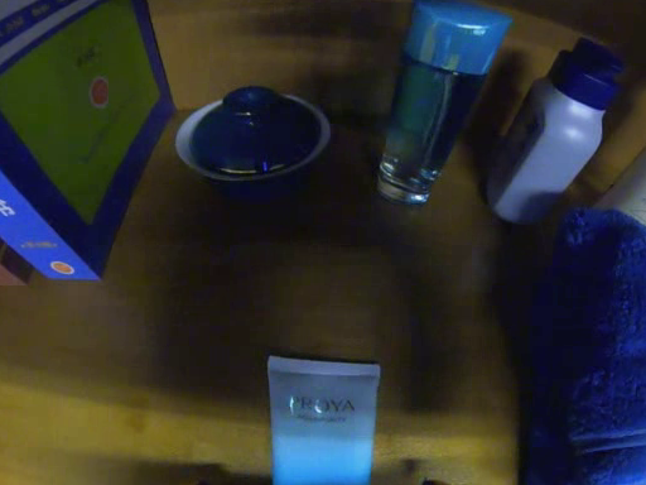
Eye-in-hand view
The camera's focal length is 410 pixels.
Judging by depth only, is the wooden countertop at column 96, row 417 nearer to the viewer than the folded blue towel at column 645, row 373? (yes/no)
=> No.
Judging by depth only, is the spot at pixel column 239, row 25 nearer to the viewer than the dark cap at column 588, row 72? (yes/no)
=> No.
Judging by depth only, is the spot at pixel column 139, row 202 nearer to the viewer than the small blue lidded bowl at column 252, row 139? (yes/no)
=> No.
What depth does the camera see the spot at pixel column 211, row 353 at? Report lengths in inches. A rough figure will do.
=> 7 inches.
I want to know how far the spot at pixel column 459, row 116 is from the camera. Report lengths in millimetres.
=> 175 millimetres.
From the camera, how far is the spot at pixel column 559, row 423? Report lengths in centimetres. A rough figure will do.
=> 13 centimetres.
